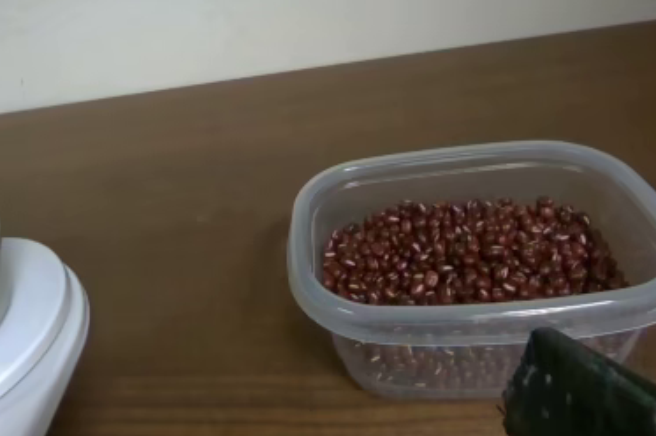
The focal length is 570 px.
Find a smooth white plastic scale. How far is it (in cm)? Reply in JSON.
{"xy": [32, 348], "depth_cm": 28.7}
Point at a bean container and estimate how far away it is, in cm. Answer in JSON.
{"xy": [419, 352], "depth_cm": 23.7}
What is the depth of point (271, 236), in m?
0.386
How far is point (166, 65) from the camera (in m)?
0.632
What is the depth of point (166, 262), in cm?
38.3
